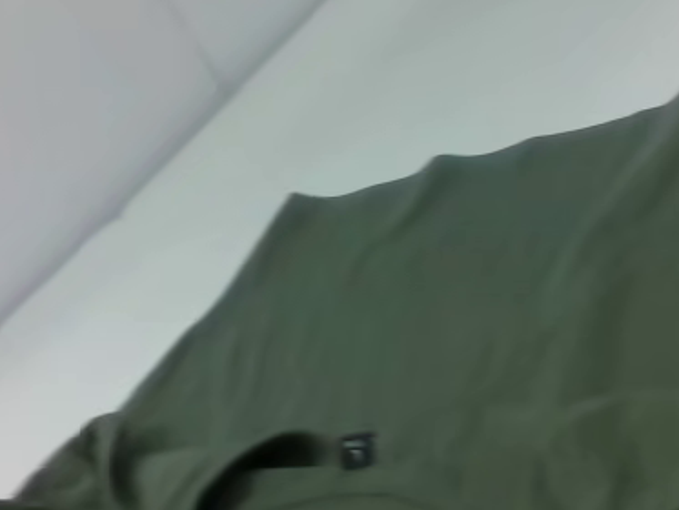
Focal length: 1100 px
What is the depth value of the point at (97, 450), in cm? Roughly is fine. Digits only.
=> 56
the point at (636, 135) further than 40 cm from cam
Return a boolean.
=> true
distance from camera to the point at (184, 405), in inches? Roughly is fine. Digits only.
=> 23
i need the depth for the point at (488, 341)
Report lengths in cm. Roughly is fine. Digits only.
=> 46
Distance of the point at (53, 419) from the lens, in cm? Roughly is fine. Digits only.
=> 71
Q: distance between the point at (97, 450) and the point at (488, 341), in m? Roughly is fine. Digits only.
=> 0.22
